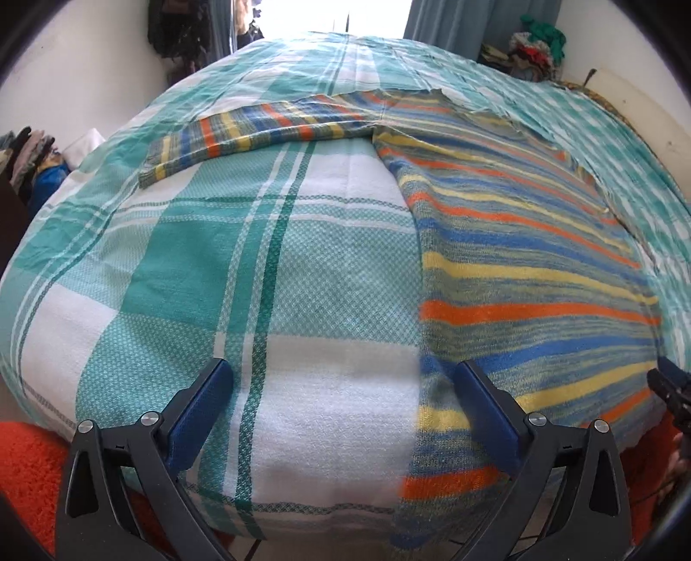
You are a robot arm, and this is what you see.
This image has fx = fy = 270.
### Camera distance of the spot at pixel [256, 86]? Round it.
Depth: 32 cm.

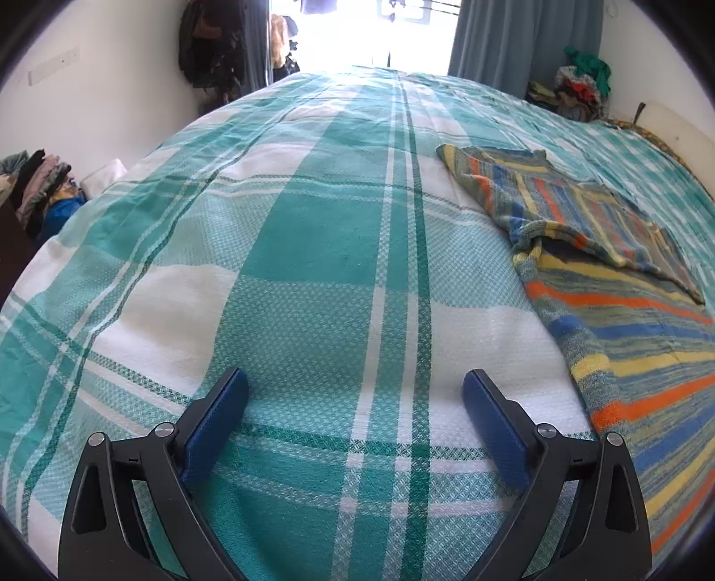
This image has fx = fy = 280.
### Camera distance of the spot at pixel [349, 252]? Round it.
Depth: 14 cm.

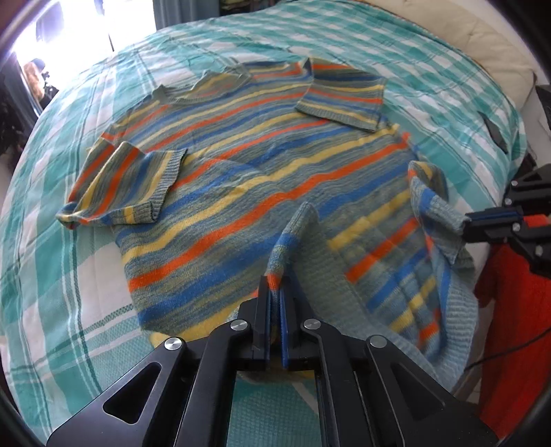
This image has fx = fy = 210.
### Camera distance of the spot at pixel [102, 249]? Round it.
Depth: 16 cm.

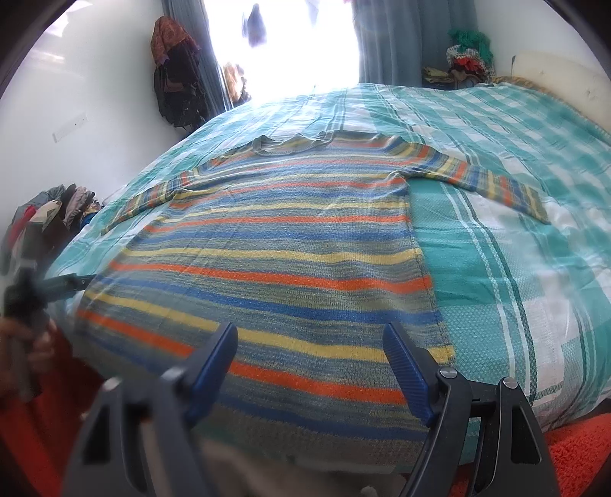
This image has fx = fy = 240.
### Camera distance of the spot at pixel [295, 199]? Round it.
Depth: 27 cm.

